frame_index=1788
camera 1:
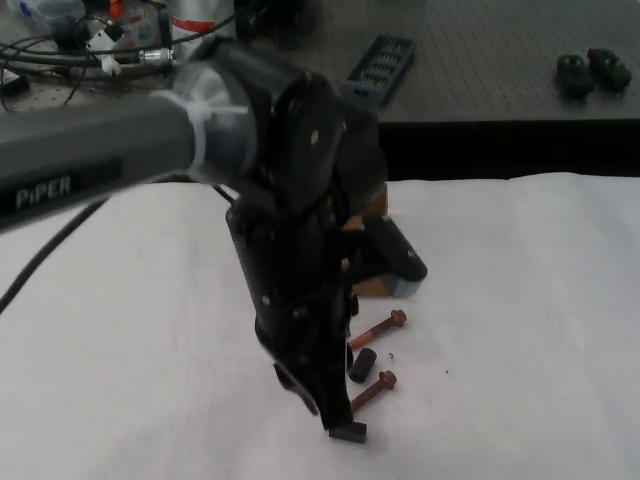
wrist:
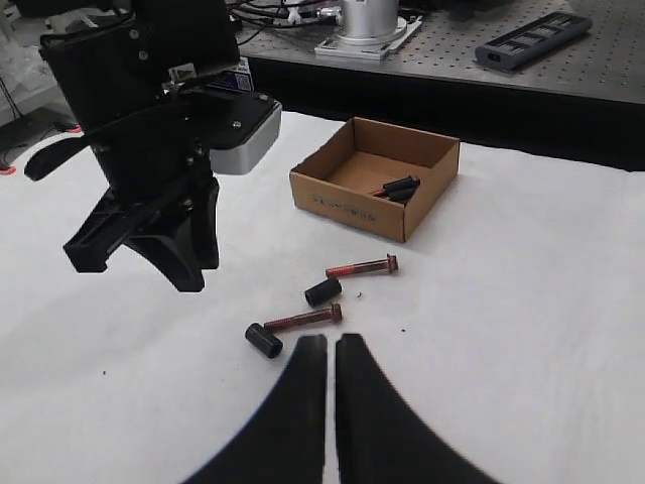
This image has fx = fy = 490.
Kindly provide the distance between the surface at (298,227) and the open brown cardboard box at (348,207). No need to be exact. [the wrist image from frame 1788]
around 66 millimetres

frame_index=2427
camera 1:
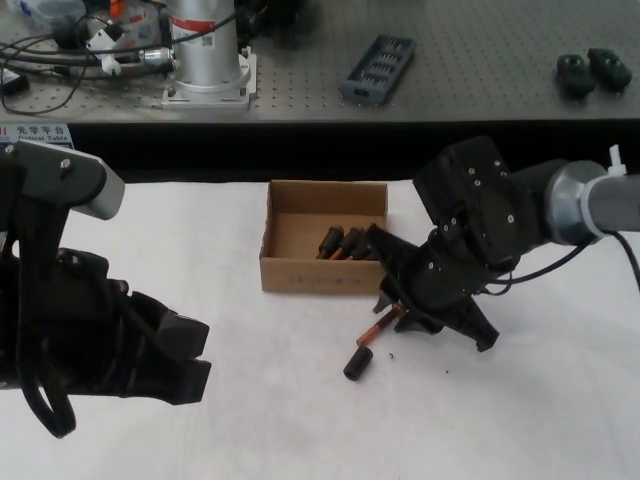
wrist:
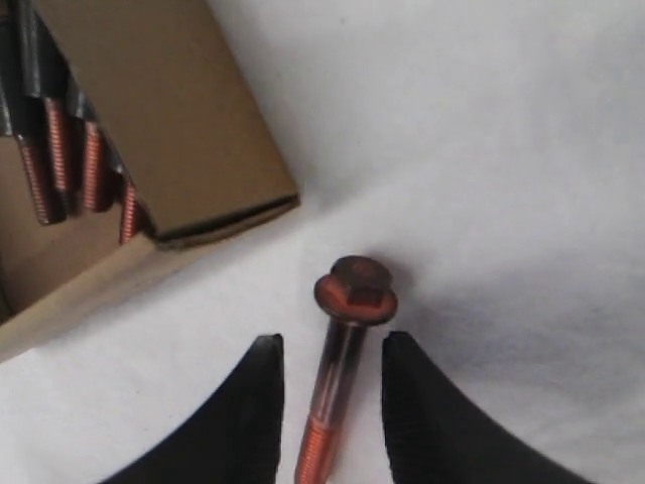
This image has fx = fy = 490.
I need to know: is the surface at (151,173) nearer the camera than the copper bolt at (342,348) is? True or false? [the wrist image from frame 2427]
true

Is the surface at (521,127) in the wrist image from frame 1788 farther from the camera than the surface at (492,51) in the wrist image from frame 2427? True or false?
true

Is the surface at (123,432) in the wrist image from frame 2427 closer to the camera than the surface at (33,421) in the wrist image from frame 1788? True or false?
true

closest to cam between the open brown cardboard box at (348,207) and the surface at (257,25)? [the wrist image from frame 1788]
the open brown cardboard box at (348,207)

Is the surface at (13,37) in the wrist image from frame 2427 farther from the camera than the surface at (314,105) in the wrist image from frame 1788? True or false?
false

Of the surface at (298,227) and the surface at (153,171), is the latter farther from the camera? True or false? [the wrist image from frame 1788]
false

